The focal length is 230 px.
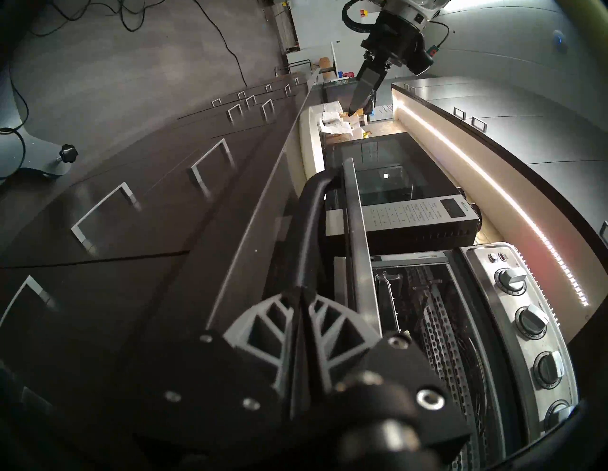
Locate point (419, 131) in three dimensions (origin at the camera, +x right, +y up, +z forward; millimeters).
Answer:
(846, 709, 1567)

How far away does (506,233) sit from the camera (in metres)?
0.753

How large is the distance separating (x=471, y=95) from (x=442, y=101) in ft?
0.730

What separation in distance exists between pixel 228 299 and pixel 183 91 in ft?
5.584

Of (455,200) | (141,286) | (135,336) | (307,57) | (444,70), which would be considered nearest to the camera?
(135,336)

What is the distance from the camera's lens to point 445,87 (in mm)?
1476

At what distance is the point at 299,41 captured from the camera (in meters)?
4.104

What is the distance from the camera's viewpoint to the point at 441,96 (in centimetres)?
129.9

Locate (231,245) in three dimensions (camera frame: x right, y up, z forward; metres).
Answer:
(-0.044, -0.010, 0.144)

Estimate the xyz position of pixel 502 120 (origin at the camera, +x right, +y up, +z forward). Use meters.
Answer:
(0.876, 0.475, 0.838)

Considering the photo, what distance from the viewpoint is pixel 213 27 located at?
5.615ft

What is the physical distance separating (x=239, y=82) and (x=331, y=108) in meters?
1.450

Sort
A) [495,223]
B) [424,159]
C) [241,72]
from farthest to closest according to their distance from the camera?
1. [241,72]
2. [495,223]
3. [424,159]

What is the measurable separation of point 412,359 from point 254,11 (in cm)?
420.0

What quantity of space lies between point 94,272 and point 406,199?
51.6 centimetres

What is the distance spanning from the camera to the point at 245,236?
15.0cm

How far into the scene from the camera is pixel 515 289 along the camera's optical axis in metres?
0.274

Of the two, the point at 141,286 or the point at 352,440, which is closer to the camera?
the point at 352,440

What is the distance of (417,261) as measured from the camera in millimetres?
377

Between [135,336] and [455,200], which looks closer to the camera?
[135,336]

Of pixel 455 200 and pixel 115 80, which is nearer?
pixel 455 200

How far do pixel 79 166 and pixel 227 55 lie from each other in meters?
1.911

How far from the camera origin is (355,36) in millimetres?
3946
